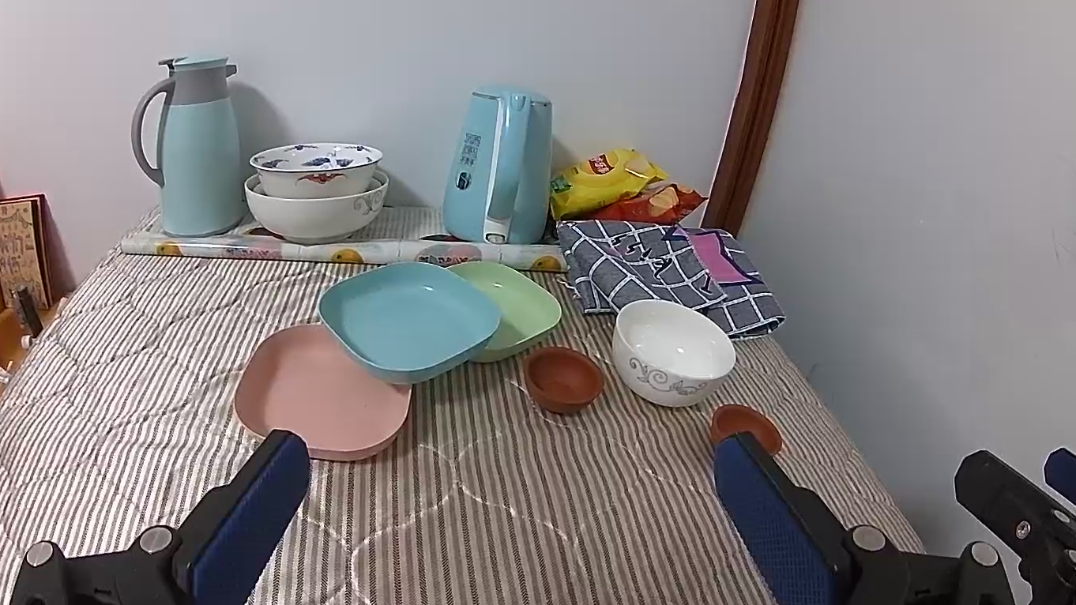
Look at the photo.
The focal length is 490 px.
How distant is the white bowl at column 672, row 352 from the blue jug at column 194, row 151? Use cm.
About 61.4 centimeters apart.
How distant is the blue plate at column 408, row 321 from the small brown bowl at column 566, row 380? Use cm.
About 15.2 centimeters apart.
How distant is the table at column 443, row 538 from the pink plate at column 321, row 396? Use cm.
About 16.0 centimeters apart.
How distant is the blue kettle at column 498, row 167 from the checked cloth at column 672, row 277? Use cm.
About 25.0 centimeters apart.
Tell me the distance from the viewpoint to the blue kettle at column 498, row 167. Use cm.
The blue kettle at column 498, row 167 sits about 52.8 centimeters away.
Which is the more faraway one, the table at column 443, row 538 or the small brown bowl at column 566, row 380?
I think the small brown bowl.
